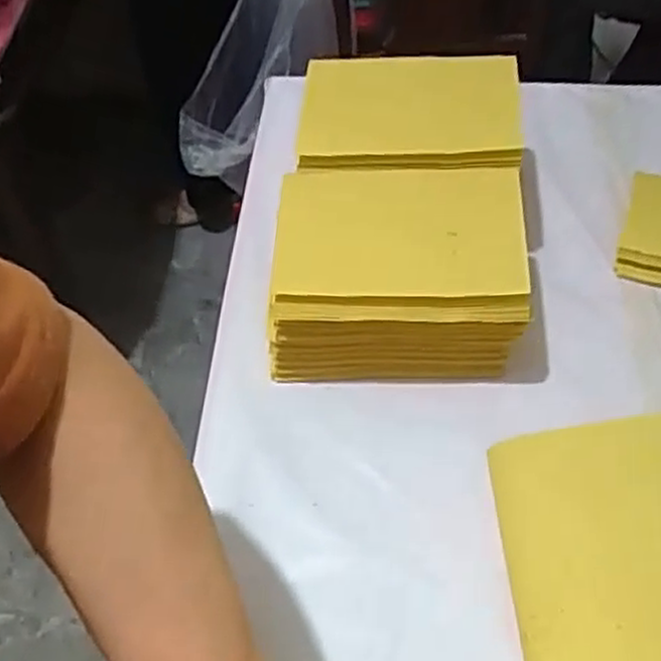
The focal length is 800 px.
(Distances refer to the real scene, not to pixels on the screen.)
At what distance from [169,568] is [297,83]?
1.955 feet

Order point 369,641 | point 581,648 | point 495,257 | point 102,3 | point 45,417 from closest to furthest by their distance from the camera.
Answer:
point 45,417
point 581,648
point 369,641
point 495,257
point 102,3

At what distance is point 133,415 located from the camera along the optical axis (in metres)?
0.327

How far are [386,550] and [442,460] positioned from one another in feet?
0.243

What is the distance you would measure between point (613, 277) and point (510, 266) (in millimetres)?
167

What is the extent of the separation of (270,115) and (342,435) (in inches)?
16.00

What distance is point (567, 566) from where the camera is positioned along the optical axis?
0.407m

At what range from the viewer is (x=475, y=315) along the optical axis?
500mm

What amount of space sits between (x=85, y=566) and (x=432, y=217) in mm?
325

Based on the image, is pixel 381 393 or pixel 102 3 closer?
pixel 381 393

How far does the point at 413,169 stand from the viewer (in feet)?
1.841

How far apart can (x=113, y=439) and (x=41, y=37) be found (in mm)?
1618

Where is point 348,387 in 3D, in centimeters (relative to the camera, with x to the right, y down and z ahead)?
(1.2, 4.0, 55.4)

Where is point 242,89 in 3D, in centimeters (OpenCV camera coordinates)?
(-15.0, -41.2, 138.4)

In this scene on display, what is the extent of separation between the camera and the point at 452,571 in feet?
1.568

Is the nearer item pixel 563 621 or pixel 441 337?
pixel 563 621

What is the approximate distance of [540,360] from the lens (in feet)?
1.788

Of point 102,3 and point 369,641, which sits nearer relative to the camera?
point 369,641

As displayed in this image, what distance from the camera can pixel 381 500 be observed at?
1.645 feet

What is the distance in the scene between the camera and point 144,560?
30.3 cm

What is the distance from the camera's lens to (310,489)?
19.61 inches

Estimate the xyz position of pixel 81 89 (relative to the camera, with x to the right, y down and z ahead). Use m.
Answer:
(-0.565, -0.546, 1.848)

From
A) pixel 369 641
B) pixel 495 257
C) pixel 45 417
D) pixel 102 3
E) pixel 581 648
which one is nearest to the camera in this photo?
pixel 45 417
